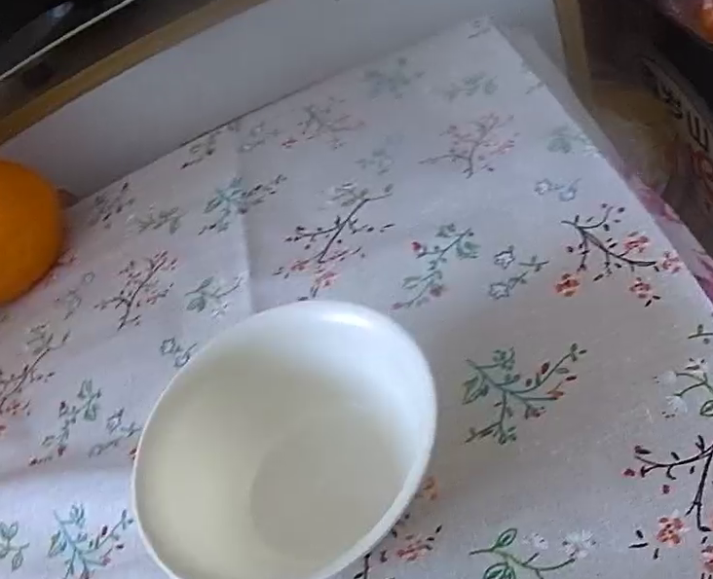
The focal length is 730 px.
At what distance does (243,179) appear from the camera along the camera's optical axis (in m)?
0.42

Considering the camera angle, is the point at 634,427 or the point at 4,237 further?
the point at 4,237

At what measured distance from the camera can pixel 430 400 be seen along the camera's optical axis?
8.66 inches

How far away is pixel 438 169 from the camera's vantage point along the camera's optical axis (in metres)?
0.37

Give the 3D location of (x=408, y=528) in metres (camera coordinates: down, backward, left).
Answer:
(0.083, -0.244, -0.018)

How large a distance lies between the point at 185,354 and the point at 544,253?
173 mm

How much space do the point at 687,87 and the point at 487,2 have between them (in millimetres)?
226

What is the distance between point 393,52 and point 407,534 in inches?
13.69

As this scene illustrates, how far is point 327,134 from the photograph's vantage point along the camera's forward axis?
0.43m

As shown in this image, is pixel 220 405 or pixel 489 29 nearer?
pixel 220 405

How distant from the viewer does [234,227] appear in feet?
1.29

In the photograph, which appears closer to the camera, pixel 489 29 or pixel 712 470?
pixel 712 470

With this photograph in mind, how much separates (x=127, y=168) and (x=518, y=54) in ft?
0.90

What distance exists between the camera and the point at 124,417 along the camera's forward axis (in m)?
0.33

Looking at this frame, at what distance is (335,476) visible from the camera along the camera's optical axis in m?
0.27

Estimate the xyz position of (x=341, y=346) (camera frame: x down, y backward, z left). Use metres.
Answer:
(0.021, -0.266, 0.006)

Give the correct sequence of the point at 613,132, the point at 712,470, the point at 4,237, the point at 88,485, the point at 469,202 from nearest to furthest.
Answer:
the point at 712,470 < the point at 88,485 < the point at 469,202 < the point at 4,237 < the point at 613,132

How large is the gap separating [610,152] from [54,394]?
1.039 feet

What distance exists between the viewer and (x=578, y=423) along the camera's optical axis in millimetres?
243

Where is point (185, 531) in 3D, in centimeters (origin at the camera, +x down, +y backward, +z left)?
(8.5, -24.5, 6.2)

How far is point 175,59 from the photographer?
0.46 metres

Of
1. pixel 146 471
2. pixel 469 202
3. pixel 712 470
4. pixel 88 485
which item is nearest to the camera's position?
pixel 712 470

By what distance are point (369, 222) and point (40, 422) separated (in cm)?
19.9
